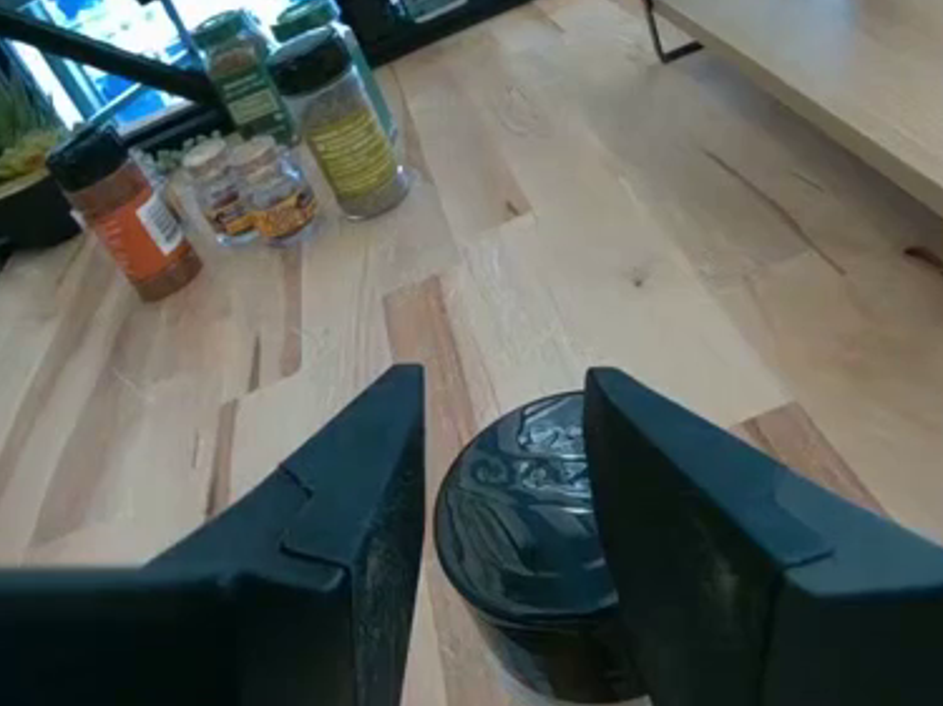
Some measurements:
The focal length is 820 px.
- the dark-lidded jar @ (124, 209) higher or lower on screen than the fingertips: higher
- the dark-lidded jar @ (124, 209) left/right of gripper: left
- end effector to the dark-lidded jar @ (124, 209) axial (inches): 14.1
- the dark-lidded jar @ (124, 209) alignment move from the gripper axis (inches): left by 7.5 / down by 3.2
